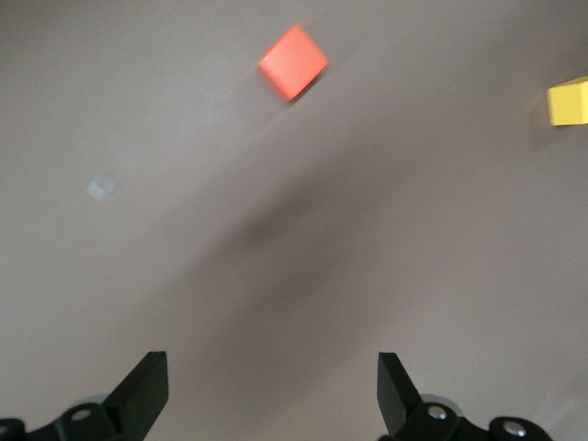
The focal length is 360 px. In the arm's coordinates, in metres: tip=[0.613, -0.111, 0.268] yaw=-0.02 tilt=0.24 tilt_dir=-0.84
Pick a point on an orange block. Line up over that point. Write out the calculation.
Orange block: at (295, 60)
Spot straight below the gripper: (250, 219)
Offset right in the image ~ 0.051 m
Offset up in the image ~ 0.170 m
Image right, in the arm's axes = (cos(yaw), sin(yaw)) = (cos(-0.02), sin(-0.02)) = (1.000, -0.020)
Image up, in the arm's axes = (-sin(yaw), cos(yaw)) = (0.020, 1.000)
Move = offset right * image right + offset up * image up = 0.051 * (1.000, -0.020) + 0.170 * (0.020, 1.000) = (0.054, 0.169) m
Goal = tip + move = (0.613, -0.111) + (0.054, 0.169) = (0.667, 0.058) m
Distance to move = sqrt(0.054**2 + 0.169**2) = 0.177 m
Already lined up (within 0.02 m)? 0.177 >= 0.02, so no
